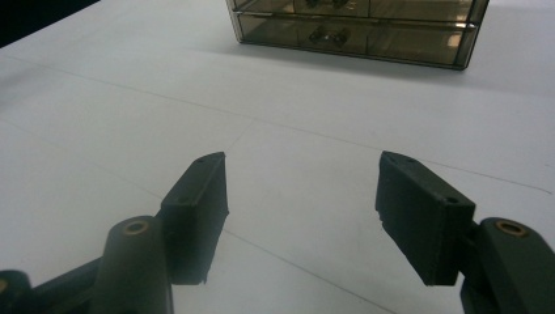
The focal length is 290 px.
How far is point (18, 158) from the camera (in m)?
0.255
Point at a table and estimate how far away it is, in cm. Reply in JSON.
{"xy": [132, 85], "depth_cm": 31.2}
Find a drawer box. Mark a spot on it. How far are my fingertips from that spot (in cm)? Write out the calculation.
Where the fingertips would meet: pixel (299, 173), depth: about 11.2 cm
Drawer box: pixel (356, 29), depth: about 24.9 cm
Ahead = object depth - fingertip depth = 24.9 - 11.2 = 13.7 cm
Right of the fingertips: about 6.1 cm
Down from the fingertips: about -11.8 cm
Total distance = sqrt(ahead^2 + right^2 + down^2) = sqrt(13.7^2 + 6.1^2 + (-11.8)^2) = 19.1 cm
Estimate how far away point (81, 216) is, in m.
0.195
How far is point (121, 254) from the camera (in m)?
0.057
